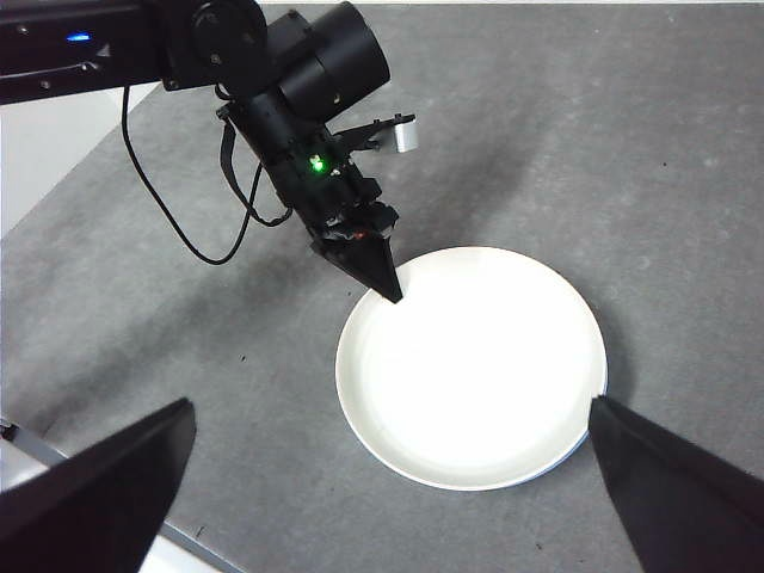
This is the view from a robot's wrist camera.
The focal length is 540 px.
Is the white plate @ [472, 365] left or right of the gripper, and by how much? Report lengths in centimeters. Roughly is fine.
Estimate: 7 cm right.

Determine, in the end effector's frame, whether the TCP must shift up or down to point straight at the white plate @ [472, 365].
Shift down.

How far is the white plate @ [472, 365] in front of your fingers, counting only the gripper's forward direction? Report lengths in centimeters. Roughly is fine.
30 cm ahead.

